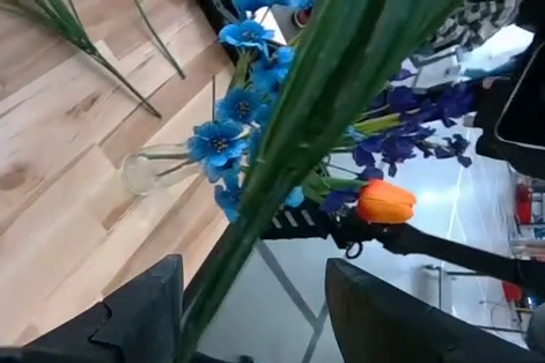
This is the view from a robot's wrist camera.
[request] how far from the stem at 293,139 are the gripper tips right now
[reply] About 4.3 cm.
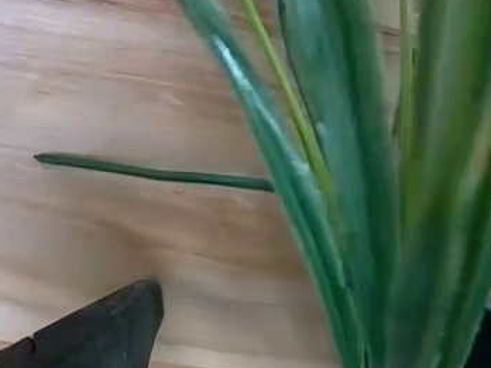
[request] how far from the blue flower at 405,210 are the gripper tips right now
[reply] About 3.4 cm.
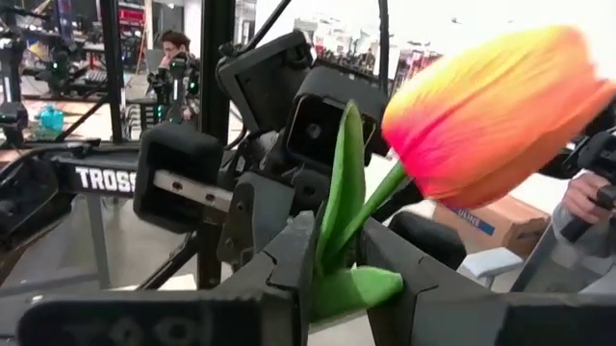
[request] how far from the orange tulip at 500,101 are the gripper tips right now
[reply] About 6.2 cm.
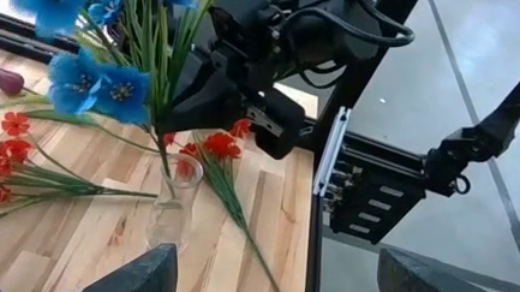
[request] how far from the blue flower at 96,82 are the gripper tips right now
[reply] About 20.2 cm.
